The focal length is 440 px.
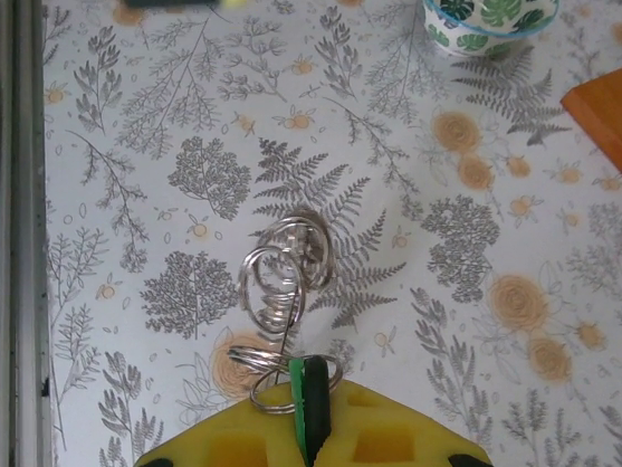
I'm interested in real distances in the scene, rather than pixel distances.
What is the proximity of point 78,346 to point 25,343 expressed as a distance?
0.035m

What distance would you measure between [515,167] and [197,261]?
0.262m

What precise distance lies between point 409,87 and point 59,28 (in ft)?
0.998

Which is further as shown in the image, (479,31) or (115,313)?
(479,31)

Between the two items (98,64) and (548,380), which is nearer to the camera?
(548,380)

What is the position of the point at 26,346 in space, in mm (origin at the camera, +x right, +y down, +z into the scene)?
(-177, 71, 264)

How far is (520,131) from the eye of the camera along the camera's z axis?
14.71 inches

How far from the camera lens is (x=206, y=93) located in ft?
1.163

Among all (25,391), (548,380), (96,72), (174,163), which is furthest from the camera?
(96,72)

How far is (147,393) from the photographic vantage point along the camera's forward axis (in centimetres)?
25.7

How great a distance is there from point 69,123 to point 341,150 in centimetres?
21.0

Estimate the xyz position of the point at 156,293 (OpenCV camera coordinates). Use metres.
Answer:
(-0.101, 0.039, 0.283)

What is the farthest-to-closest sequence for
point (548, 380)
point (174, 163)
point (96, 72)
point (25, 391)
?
1. point (96, 72)
2. point (174, 163)
3. point (548, 380)
4. point (25, 391)

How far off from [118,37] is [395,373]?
35.0 centimetres

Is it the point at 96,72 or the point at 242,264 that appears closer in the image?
the point at 242,264

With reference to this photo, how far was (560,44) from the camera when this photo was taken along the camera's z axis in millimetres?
425

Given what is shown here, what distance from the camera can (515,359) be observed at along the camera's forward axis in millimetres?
291

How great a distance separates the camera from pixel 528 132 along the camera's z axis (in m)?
0.374

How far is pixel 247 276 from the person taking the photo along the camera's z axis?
29.0 centimetres

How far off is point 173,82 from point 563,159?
330mm

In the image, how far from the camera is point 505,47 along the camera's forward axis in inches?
14.65

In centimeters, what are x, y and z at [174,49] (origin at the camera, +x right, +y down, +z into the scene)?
(-11.6, -15.7, 37.0)

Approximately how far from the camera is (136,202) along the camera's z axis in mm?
308
